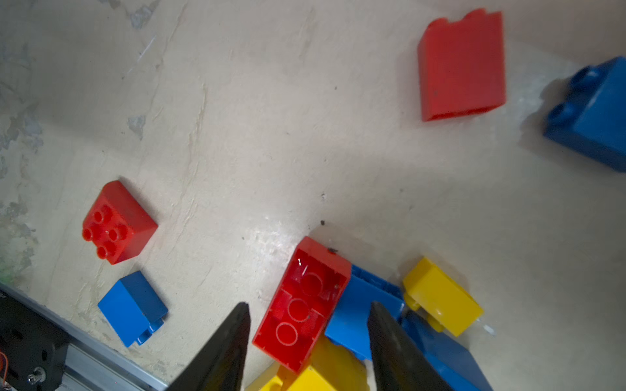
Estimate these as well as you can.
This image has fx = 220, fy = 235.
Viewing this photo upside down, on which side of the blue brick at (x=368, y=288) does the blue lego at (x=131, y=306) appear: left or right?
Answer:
Right.
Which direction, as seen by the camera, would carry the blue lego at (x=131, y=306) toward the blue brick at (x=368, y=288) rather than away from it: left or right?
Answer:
Right.
